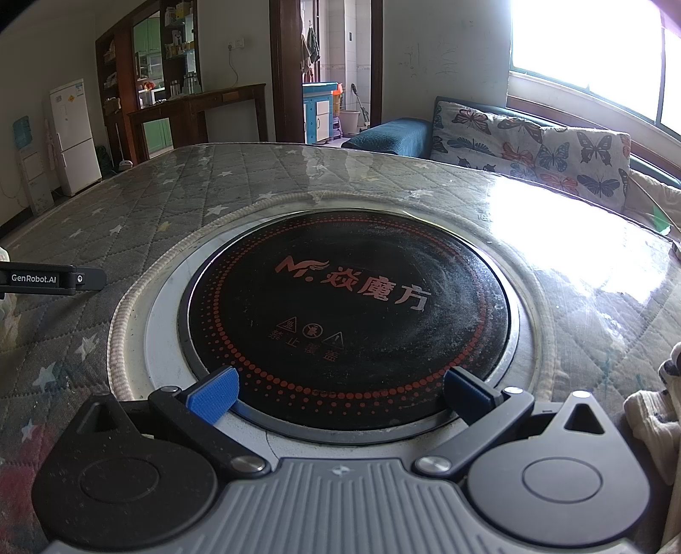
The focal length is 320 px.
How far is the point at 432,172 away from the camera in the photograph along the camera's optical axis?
0.411m

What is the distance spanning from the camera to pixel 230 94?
1701 millimetres

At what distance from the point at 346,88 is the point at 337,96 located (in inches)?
21.08

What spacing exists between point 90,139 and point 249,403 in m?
4.132

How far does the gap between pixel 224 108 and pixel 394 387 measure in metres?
2.676

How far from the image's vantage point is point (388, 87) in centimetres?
164.8

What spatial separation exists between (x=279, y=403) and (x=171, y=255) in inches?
7.04

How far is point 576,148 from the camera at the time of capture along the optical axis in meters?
1.154

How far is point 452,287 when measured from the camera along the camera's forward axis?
217 mm

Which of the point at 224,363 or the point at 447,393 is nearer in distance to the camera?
the point at 447,393

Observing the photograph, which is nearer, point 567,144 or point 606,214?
point 606,214

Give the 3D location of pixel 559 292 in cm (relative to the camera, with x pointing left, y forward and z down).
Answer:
(-17.2, 20.9, -0.3)

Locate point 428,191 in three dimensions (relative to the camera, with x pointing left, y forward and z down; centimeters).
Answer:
(-10.3, 35.4, -12.4)

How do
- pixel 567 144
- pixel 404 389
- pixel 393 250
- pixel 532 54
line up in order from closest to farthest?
pixel 404 389 < pixel 393 250 < pixel 567 144 < pixel 532 54

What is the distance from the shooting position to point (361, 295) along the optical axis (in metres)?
0.211

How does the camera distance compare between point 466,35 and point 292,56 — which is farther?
point 292,56

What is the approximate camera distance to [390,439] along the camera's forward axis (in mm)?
133

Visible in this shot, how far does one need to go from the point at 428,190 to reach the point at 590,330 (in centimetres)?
24.5

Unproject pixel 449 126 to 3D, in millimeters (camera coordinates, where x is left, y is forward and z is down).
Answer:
(-560, 1421, -878)

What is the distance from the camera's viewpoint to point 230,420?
138 millimetres

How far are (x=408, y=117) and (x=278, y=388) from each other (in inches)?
77.76

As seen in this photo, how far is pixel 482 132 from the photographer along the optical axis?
1.346 metres

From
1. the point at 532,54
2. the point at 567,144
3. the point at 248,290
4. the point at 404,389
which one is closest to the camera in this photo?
the point at 404,389
